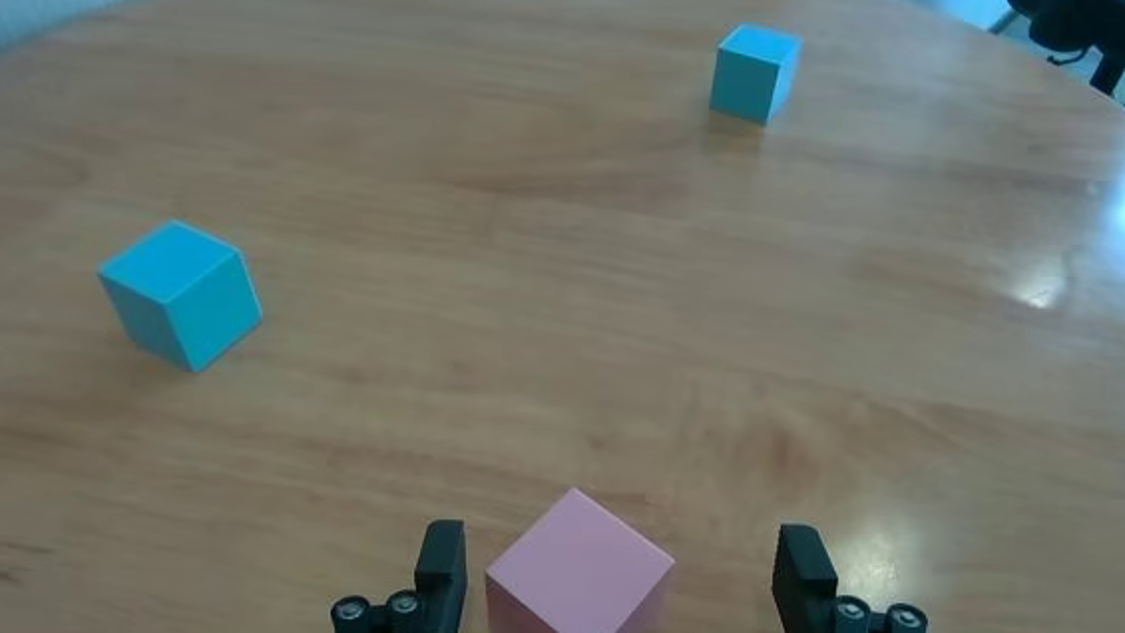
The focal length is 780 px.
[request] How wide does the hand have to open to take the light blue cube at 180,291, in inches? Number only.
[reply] 1.8
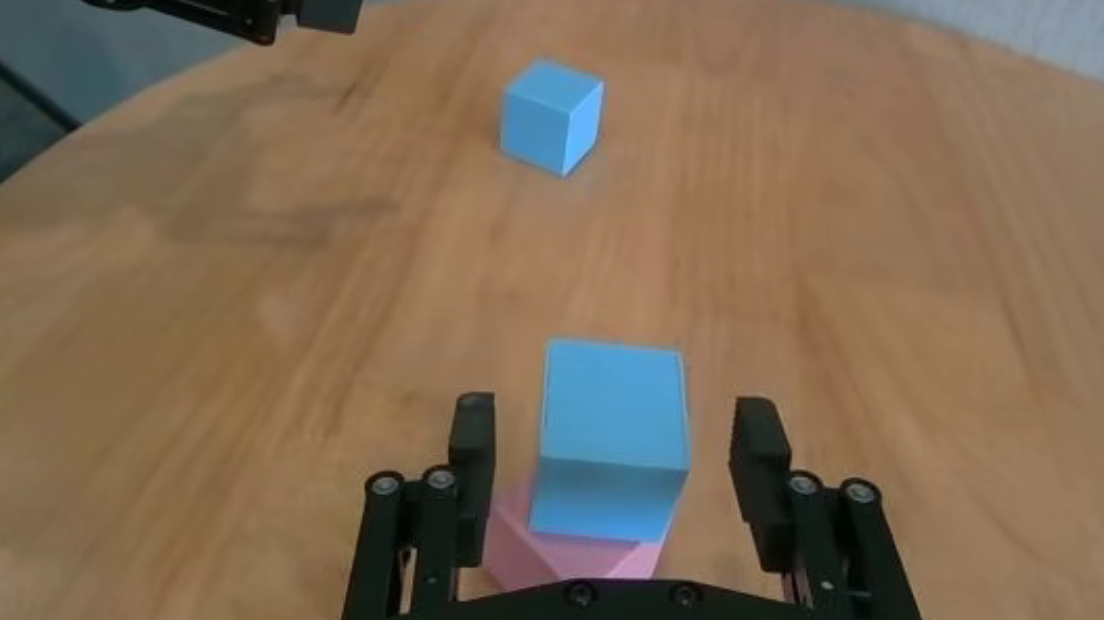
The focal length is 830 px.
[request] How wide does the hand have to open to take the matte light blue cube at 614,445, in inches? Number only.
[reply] 1.2
